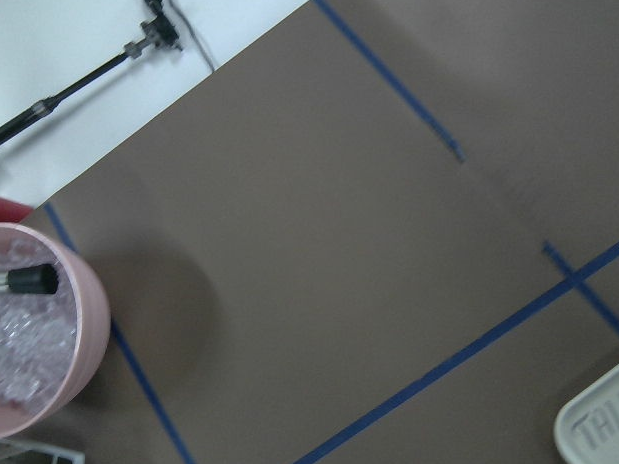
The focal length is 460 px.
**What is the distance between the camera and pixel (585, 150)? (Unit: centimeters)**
Its depth is about 42.6 centimeters.

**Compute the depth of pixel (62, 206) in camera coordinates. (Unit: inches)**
Close to 21.2 inches.

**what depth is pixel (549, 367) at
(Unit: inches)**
I'd say 15.7 inches.

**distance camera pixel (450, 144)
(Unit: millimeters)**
The camera is 453 millimeters from pixel (450, 144).

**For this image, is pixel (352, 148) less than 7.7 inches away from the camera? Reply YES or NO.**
NO

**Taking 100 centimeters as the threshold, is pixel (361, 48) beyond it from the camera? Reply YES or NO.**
NO

